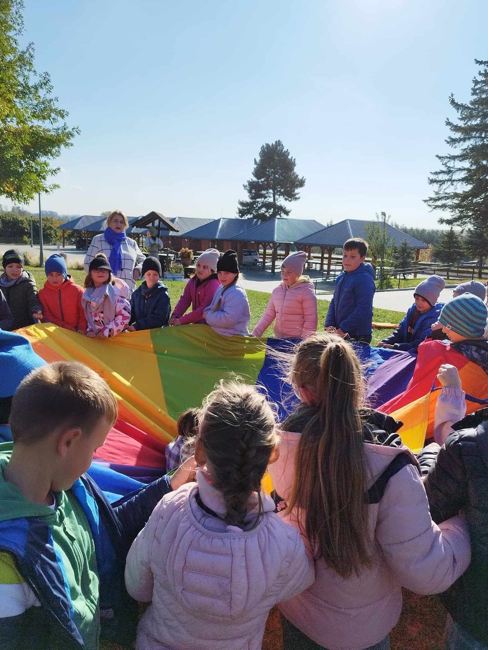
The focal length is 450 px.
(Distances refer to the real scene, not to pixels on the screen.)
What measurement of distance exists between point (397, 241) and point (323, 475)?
32.5m

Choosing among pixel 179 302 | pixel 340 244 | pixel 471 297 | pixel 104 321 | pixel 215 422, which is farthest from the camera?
pixel 340 244

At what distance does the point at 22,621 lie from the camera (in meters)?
1.03

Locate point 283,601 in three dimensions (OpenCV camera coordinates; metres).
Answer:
(0.13, 0.92, 1.51)

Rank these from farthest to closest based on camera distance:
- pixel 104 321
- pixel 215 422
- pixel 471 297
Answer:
pixel 104 321
pixel 471 297
pixel 215 422

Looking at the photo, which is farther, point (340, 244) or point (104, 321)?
point (340, 244)

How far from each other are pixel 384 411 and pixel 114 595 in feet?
6.76

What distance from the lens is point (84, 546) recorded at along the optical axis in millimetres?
1315

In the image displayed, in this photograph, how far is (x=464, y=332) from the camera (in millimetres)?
2665

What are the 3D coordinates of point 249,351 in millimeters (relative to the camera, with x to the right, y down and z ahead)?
(53, 254, 4289)

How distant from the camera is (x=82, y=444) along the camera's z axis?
121 cm

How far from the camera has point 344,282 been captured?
4.66 meters

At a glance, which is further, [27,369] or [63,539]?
[27,369]

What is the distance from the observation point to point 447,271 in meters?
29.0

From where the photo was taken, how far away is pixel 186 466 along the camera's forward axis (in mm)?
1732

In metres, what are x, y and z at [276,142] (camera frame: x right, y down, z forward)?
(3.53, -19.83, 49.33)

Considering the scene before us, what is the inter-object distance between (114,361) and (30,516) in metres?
2.85

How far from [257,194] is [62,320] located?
47694mm

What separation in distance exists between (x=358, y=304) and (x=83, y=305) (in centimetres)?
265

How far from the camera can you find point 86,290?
417 centimetres

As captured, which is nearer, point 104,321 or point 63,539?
point 63,539

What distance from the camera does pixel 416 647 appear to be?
1895 mm

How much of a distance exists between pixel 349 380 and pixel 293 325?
131 inches
